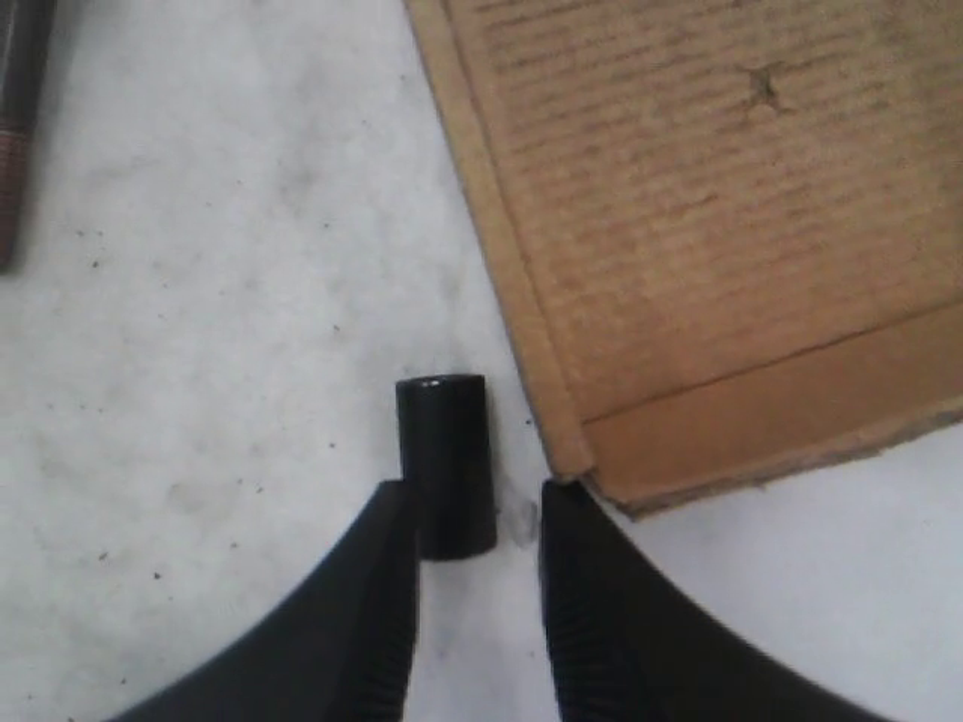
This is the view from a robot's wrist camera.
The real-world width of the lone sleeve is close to 1.7 cm.
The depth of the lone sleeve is 13.5 cm.
